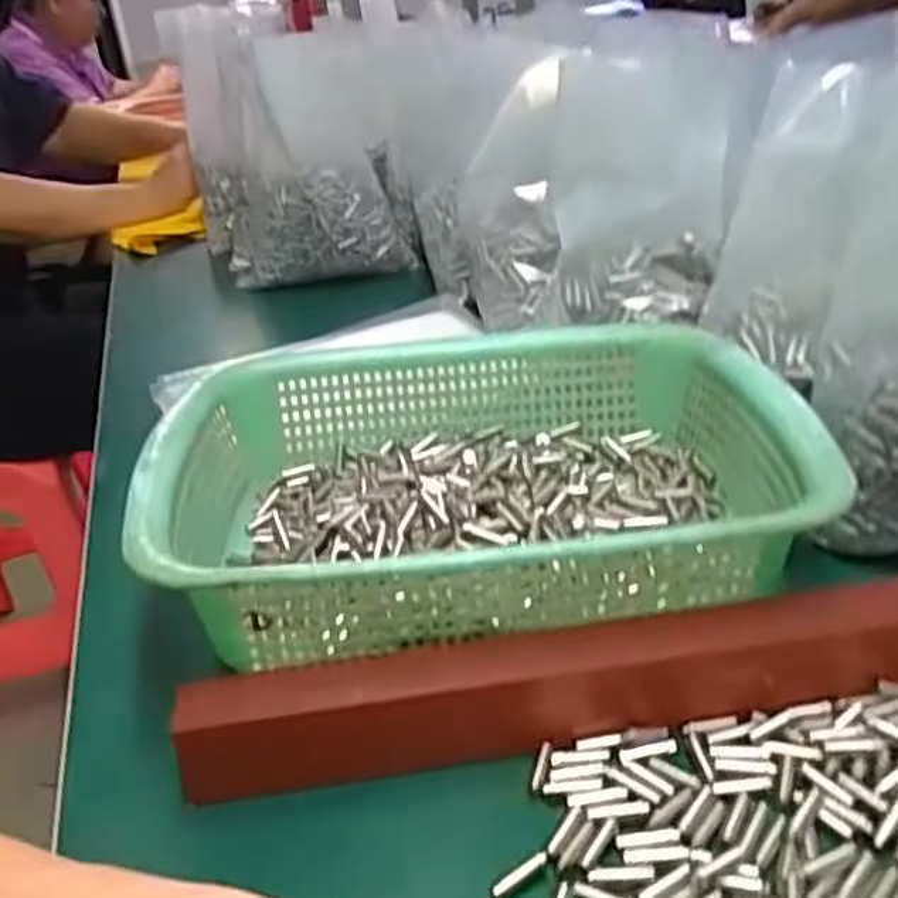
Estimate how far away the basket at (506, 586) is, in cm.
43.8
